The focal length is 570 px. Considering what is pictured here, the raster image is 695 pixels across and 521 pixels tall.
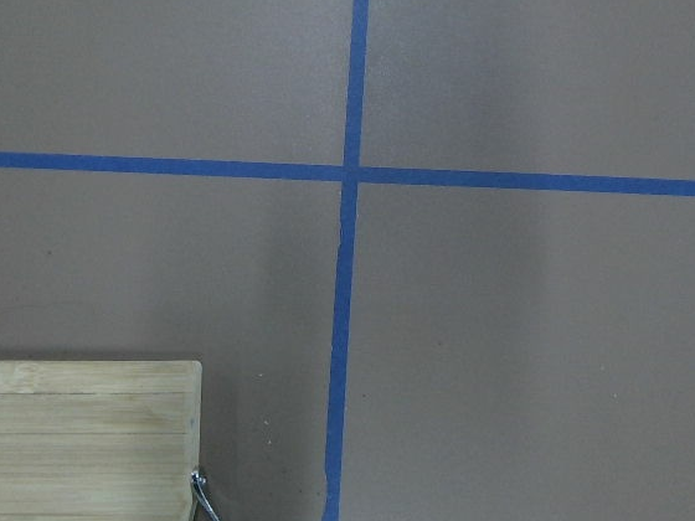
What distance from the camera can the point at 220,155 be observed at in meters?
0.371

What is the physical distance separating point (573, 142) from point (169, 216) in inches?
10.36

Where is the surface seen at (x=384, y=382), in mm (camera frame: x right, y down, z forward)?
(22, 75, 349)

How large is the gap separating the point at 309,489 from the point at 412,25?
30.3 centimetres

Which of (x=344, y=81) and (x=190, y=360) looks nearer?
(x=190, y=360)

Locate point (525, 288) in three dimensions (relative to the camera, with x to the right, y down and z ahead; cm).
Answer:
(11.1, 1.7, 35.6)

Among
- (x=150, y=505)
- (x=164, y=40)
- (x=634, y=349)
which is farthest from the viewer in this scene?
(x=164, y=40)

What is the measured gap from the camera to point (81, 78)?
1.249 feet

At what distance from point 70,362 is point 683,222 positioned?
385 mm

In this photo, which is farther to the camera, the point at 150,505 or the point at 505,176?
the point at 505,176

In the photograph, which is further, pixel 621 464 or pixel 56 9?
pixel 56 9

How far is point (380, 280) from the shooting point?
1.175ft

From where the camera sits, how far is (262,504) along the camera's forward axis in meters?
0.340

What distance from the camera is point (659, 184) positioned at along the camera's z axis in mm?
362

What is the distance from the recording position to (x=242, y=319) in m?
0.356

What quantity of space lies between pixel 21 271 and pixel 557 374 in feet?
1.120

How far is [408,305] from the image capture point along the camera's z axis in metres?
0.356

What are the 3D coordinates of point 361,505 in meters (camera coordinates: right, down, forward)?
(0.009, 0.147, 0.340)

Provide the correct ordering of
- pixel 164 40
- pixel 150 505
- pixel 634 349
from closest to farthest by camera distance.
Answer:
pixel 150 505 < pixel 634 349 < pixel 164 40

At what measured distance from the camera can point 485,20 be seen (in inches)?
14.98

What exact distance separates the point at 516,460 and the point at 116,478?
9.26 inches

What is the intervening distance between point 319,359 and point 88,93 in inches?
9.07

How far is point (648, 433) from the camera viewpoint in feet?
1.122
